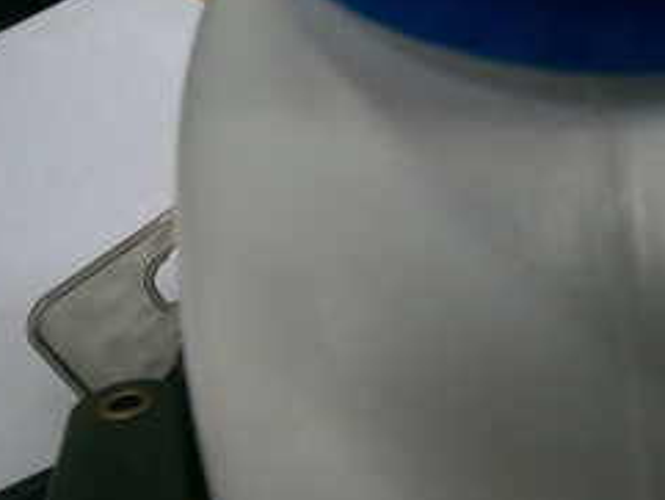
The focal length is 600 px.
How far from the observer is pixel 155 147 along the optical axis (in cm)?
32.8

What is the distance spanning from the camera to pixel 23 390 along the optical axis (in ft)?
0.829

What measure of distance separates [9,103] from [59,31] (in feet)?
0.215

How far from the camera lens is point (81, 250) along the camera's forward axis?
0.957 feet

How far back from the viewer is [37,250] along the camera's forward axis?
294 mm

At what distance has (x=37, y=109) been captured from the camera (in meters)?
0.352

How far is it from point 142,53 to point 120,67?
0.054ft

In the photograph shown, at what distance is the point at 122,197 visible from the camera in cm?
30.9

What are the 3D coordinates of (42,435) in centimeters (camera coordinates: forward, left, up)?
(24.1, 10.8, -7.0)

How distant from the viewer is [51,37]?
39.1 cm

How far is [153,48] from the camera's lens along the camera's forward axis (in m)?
0.378

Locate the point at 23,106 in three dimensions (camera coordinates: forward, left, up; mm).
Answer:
(355, 169, 79)

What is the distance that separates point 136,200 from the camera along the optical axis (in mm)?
308

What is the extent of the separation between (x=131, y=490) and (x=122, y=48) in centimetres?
36.5

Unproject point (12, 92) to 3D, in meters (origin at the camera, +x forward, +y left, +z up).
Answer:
(0.362, 0.178, 0.088)

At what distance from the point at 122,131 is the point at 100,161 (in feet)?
0.076
